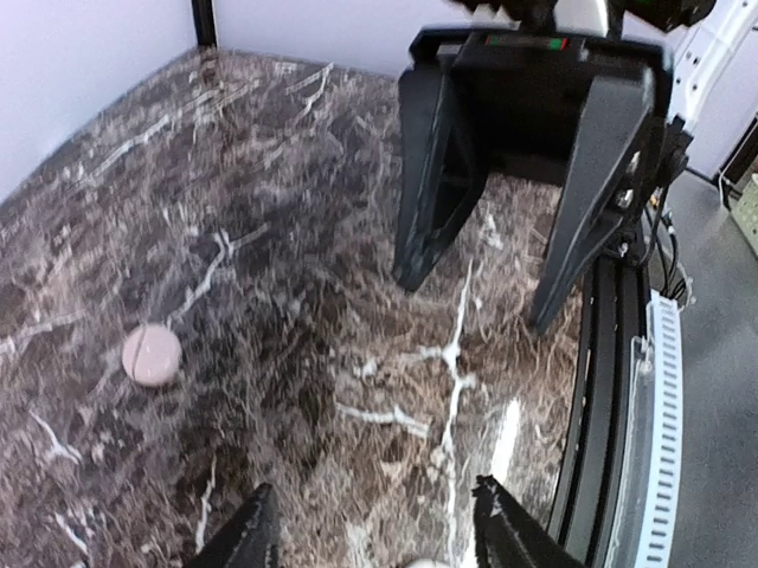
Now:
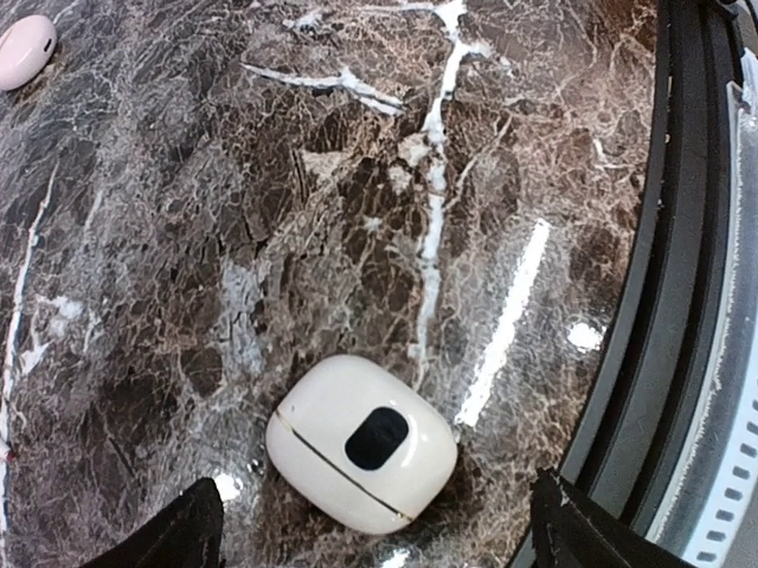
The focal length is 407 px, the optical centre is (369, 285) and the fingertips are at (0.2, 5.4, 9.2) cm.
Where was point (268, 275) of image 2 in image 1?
[372, 529]
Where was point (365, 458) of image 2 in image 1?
out of view
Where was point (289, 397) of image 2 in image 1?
out of view
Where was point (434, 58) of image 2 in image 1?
[444, 394]
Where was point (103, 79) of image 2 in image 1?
[235, 399]
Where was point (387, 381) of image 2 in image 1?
out of view
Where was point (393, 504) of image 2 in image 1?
out of view
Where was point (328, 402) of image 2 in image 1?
out of view
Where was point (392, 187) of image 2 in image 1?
[429, 479]
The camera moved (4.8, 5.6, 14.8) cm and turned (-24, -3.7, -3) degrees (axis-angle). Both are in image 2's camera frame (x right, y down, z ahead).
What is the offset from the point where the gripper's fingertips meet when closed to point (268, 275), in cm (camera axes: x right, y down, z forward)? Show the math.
Match in image 1: (372, 529)
Lens distortion: noticeable, but triangulation still works here
Without the rotation = (372, 529) rotated by (24, 3.7, 3) degrees = (390, 335)
Disparity in x = 390 - 268 = 122 px
Pixels from centre = 390 - 369 = 21 px
Depth = (focal length * move right - pixels from centre * move ahead) / disparity = (407 * 4.8 - 21 * 14.8) / 122 = (1953.6 - 310.8) / 122 = 1642.8 / 122 = 13.5 cm
Right of the camera = (x - centre x) * depth / focal length = (268 - 369) * 13.5 / 407 = -3.4 cm
Down from the camera = (y - centre y) * depth / focal length = (275 - 285) * 13.5 / 407 = -0.3 cm
Offset = (right, down, depth) - fingertips = (-3.4, -0.3, 13.5) - (0.2, 5.4, 9.2) = (-3.6, -5.7, 4.3) cm
Would the fingertips close on that exact spot? no
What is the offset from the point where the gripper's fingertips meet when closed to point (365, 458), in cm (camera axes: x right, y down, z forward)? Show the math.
Match in image 1: out of view, so can't triangulate
Depth: about 10.3 cm
Right of the camera: about -0.1 cm
Down from the camera: about 4.7 cm
Offset = (right, down, depth) - fingertips = (-0.1, 4.7, 10.3) - (0.2, 5.4, 9.2) = (-0.3, -0.7, 1.1) cm
Would the fingertips close on that exact spot? maybe
